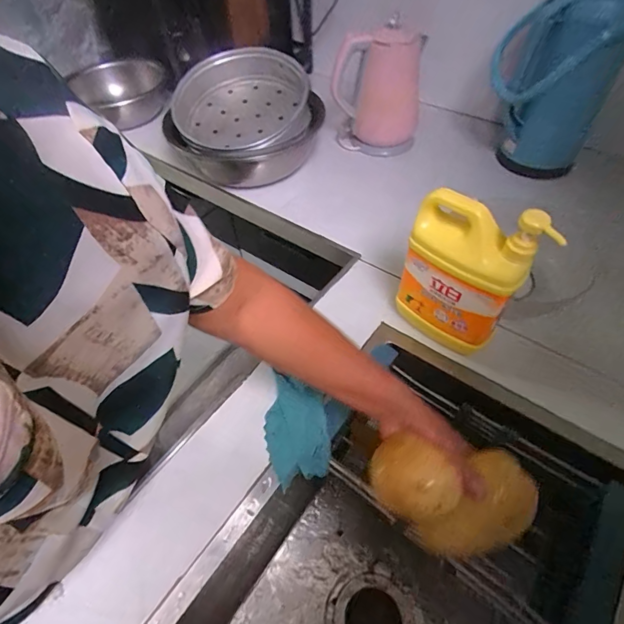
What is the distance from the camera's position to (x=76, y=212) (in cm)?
20.6

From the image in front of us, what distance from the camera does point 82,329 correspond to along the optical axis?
0.237 m

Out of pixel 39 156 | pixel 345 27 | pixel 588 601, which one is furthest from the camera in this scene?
pixel 345 27

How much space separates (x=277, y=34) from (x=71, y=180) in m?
1.208

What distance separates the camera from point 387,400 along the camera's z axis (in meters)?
0.417

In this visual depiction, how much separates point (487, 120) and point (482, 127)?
0.038 m

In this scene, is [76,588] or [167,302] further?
[76,588]

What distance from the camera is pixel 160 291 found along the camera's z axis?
26.7 cm

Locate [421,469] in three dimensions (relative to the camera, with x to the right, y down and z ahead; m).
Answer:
(0.099, 0.143, 0.355)

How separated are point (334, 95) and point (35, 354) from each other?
837mm

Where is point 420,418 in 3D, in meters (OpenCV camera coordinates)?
(0.114, 0.112, 0.411)

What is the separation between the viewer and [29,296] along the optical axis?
0.200 meters

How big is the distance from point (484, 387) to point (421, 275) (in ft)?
0.611

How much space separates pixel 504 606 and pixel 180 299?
1.661ft

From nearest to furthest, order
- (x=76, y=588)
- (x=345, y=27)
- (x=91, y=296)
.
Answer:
(x=91, y=296) → (x=76, y=588) → (x=345, y=27)

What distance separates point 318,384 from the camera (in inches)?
16.85

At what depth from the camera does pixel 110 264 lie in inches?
9.00

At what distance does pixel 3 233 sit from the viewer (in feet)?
0.596

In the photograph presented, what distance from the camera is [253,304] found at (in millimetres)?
384

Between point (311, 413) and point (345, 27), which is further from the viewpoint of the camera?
point (345, 27)

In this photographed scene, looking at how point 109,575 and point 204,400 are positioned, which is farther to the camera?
point 204,400

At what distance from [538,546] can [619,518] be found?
0.101m

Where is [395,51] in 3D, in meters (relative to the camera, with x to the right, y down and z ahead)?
(0.162, -0.508, 0.762)
